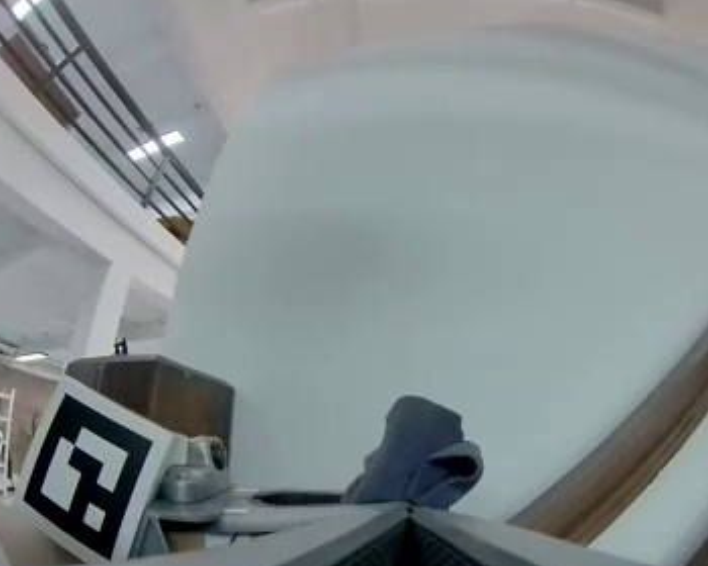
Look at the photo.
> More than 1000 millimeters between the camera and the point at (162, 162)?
Yes
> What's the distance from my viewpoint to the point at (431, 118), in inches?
Looks like 22.3 inches.
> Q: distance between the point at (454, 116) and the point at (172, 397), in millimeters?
That's roughly 629 millimeters.
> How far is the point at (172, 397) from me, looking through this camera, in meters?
Its depth is about 0.271 meters.
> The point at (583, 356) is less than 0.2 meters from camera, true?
No
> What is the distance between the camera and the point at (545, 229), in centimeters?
Close to 40.1 centimeters.
